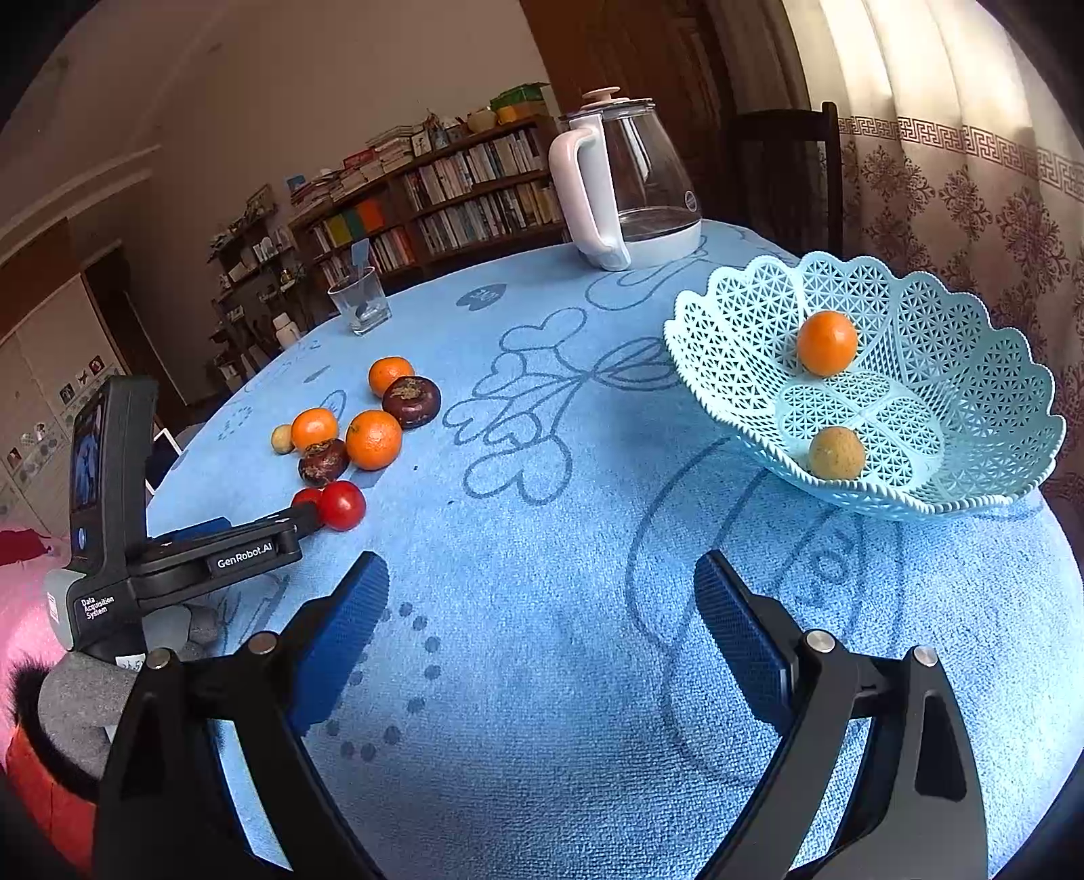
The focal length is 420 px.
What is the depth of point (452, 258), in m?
2.005
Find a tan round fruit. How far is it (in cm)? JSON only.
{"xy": [837, 453], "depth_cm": 13.7}
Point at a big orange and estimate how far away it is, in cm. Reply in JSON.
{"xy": [374, 435], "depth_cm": 25.1}
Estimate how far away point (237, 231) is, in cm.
215.0
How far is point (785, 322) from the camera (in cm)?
22.2
